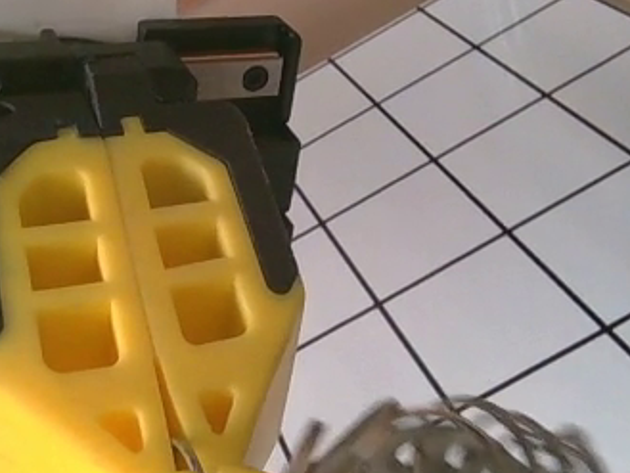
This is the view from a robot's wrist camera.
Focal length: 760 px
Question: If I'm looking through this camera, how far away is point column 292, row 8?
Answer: approximately 77.5 centimetres

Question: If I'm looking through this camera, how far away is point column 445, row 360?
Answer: approximately 48.8 centimetres

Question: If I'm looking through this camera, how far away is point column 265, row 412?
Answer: approximately 10.4 centimetres

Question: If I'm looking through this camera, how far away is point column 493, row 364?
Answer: approximately 47.6 centimetres

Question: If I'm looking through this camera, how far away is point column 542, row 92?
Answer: approximately 62.6 centimetres

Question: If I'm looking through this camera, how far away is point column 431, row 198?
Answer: approximately 58.7 centimetres

